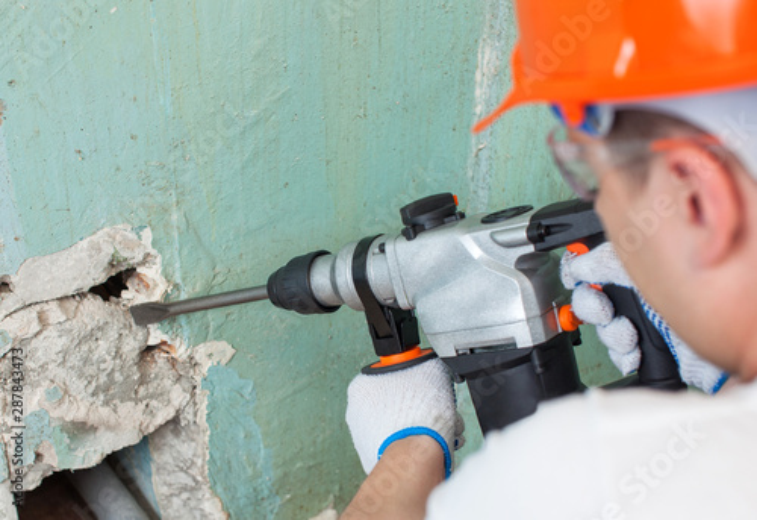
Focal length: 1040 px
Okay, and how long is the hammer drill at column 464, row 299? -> approx. 48.6 centimetres
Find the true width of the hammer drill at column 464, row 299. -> approx. 19.3 centimetres
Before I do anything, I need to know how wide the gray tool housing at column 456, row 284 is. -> approx. 12.9 centimetres
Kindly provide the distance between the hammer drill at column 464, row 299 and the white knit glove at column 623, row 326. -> approx. 14.6 centimetres
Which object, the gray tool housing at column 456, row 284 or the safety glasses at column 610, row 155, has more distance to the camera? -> the gray tool housing
